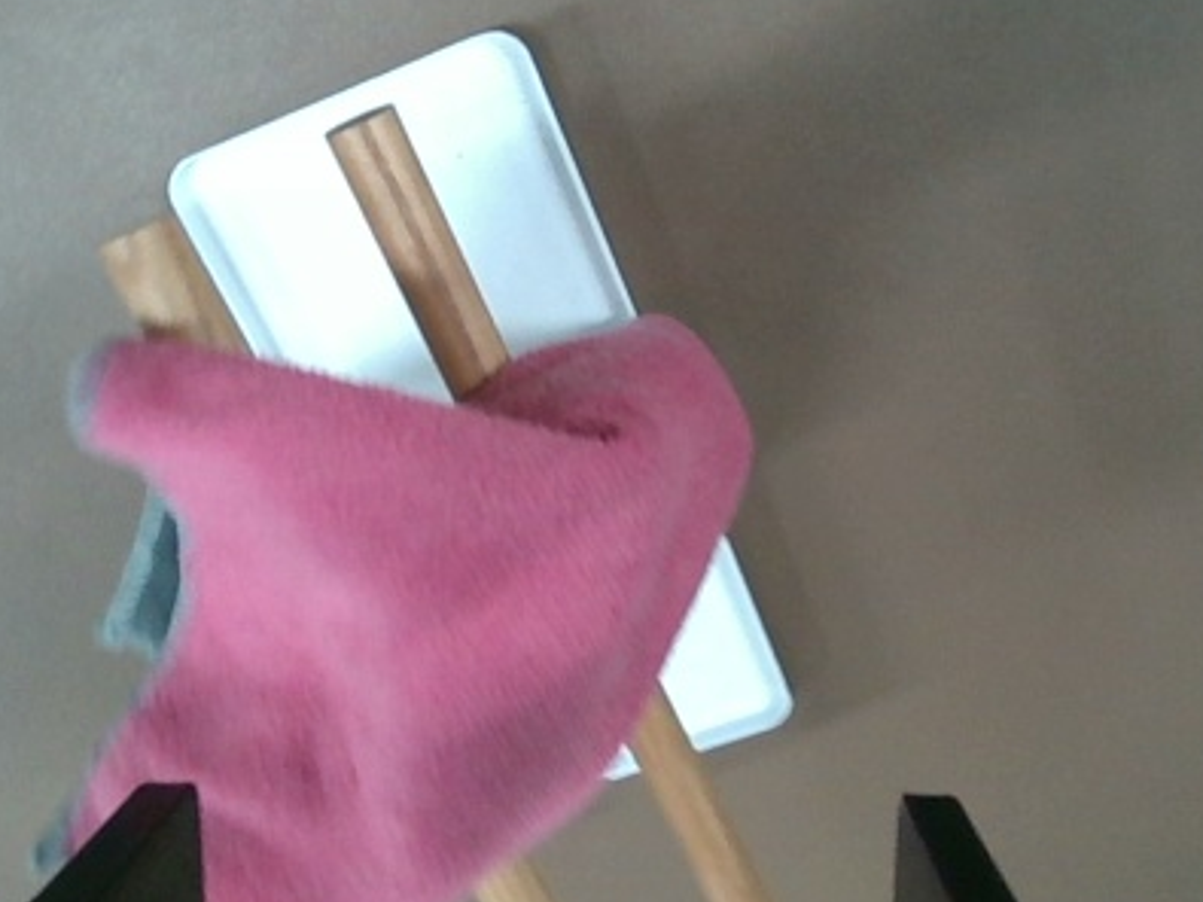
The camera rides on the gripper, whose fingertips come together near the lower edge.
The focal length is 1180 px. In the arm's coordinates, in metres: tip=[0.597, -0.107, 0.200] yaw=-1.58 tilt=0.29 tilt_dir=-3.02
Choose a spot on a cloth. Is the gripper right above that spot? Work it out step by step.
Cloth: pixel (437, 598)
Going straight down, the gripper lands at: (555, 678)
Error right in the picture ≈ -0.019 m
Error up in the picture ≈ 0.019 m
Picture right, in the arm's axes = (cos(yaw), sin(yaw)) = (cos(-1.58), sin(-1.58)) = (-0.009, -1.000)
Picture up, in the arm's axes = (-sin(yaw), cos(yaw)) = (1.000, -0.009)
Move = error right × picture right + error up × picture up = -0.019 × (-0.009, -1.000) + 0.019 × (1.000, -0.009) = (0.019, 0.019) m
Goal = tip + move = (0.597, -0.107) + (0.019, 0.019) = (0.616, -0.088) m
Length of the move = √(0.019² + 0.019²) = 0.027 m
Lined up (within 0.02 m)? 0.027 ≥ 0.02, so no
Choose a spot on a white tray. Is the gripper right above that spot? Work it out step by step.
White tray: pixel (266, 205)
Going straight down, the gripper lands at: (555, 678)
Error right in the picture ≈ -0.081 m
Error up in the picture ≈ 0.054 m
Picture right, in the arm's axes = (cos(yaw), sin(yaw)) = (cos(-1.58), sin(-1.58)) = (-0.009, -1.000)
Picture up, in the arm's axes = (-sin(yaw), cos(yaw)) = (1.000, -0.009)
Move = error right × picture right + error up × picture up = -0.081 × (-0.009, -1.000) + 0.054 × (1.000, -0.009) = (0.055, 0.081) m
Goal = tip + move = (0.597, -0.107) + (0.055, 0.081) = (0.652, -0.026) m
Length of the move = √(0.055² + 0.081²) = 0.098 m
Lined up (within 0.02 m)? 0.098 ≥ 0.02, so no
